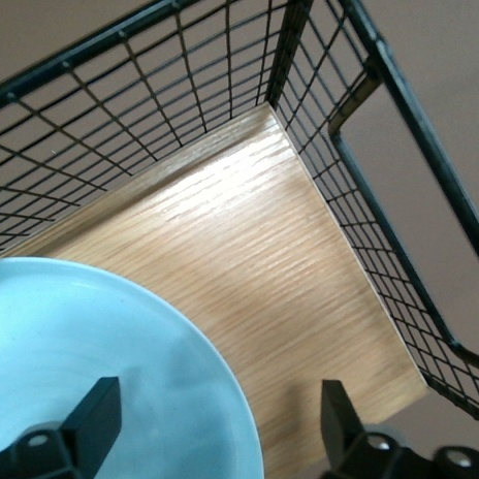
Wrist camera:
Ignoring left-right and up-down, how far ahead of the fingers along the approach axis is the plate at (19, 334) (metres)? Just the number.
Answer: 0.007
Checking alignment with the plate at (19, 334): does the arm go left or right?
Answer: left
